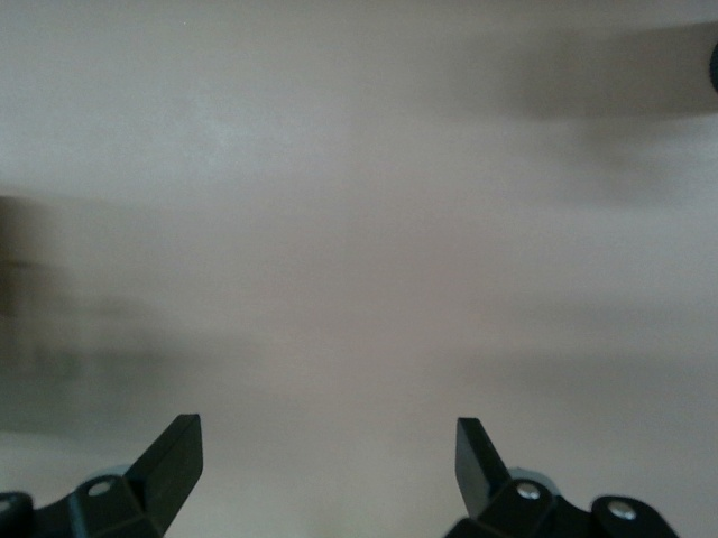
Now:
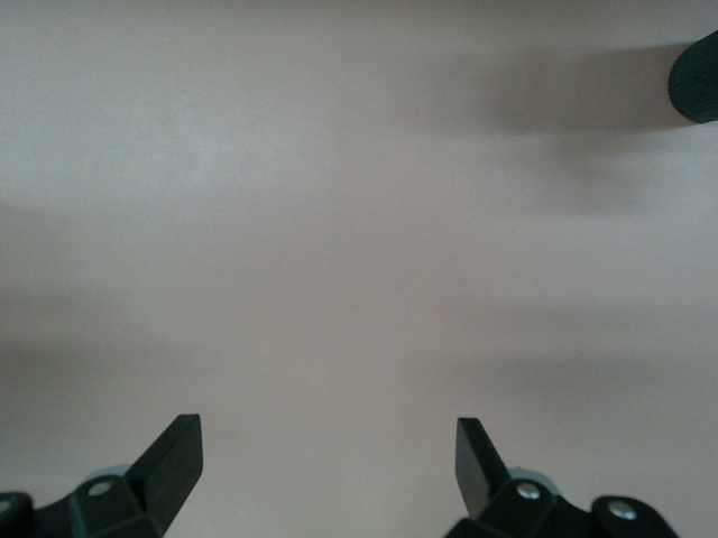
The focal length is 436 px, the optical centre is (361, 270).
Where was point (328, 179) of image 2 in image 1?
[345, 166]
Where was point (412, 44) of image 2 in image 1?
[434, 25]
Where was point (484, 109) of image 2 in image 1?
[508, 93]
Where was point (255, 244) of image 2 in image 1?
[270, 232]
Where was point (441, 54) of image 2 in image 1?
[464, 35]
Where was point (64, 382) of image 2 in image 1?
[85, 364]
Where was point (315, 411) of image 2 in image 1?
[329, 401]
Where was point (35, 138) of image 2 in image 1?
[56, 123]
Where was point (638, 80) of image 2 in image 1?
[677, 61]
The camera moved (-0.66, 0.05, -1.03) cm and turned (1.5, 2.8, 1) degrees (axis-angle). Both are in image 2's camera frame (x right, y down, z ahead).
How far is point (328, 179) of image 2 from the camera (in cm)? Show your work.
Match in image 1: (345, 166)
Lens distortion: small
Corrected for the turn = (345, 166) rotated by (-1.5, -2.8, -1) degrees = (322, 178)
Disparity in x = 322 - 328 = -6 px, too small to triangulate
Depth: about 55.6 cm
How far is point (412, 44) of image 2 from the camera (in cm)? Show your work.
Match in image 1: (434, 25)
Lens distortion: small
Corrected for the turn = (434, 25) rotated by (-1.5, -2.8, -1) degrees = (407, 40)
Disparity in x = 407 - 412 = -5 px, too small to triangulate
Depth: about 52.6 cm
